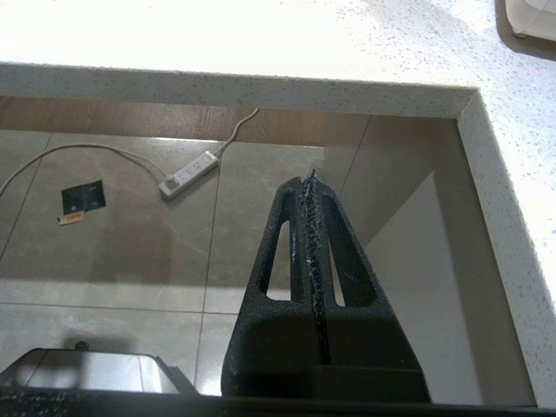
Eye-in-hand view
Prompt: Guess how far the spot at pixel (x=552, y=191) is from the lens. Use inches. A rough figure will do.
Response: 10 in

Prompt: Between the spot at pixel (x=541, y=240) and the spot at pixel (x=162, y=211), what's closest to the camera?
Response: the spot at pixel (x=541, y=240)

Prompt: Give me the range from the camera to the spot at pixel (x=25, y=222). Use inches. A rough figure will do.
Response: 44 in

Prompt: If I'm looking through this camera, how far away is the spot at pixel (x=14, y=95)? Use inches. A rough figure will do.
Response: 12 in

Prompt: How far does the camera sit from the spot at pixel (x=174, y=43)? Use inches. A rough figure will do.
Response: 12 in

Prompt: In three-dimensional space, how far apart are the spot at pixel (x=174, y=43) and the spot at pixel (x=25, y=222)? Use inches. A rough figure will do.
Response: 43 in

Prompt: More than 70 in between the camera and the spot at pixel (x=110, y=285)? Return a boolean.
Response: false

